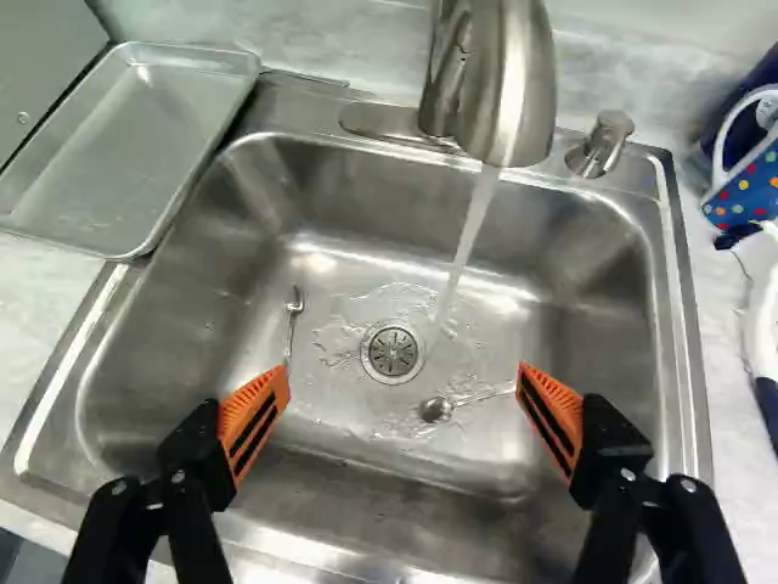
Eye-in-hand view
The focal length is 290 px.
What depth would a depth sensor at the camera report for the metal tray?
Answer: 341 mm.
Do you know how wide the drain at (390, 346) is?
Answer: 101 mm.
